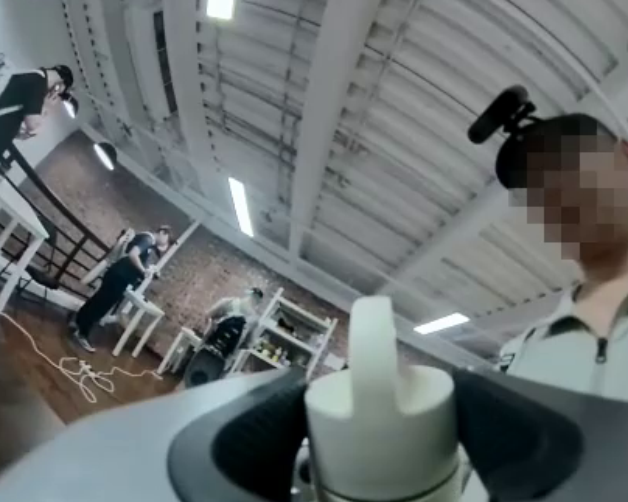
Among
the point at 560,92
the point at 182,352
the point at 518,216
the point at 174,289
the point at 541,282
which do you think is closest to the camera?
the point at 560,92

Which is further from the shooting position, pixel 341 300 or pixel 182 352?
pixel 341 300

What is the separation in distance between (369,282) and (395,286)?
2.832 feet

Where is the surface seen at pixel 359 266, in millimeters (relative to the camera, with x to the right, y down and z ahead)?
(746, 257, 3822)

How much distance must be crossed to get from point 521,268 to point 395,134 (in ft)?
6.829

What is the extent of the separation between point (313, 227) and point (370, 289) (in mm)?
1649

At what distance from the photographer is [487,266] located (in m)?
2.311

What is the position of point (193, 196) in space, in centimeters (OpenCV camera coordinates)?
(-225.0, -99.1, 432.3)

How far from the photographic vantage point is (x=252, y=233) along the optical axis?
351.5 cm

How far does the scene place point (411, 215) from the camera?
2.410 meters

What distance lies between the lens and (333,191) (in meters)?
2.818

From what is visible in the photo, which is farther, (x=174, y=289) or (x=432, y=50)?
(x=174, y=289)

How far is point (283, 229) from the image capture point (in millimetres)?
4112

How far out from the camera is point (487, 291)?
8.670ft

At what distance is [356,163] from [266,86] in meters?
1.186

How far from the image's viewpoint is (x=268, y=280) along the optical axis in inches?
169.44

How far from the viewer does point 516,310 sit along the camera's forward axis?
8.058 ft

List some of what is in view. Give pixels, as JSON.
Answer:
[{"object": "pale cream round lid", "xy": [381, 406]}]
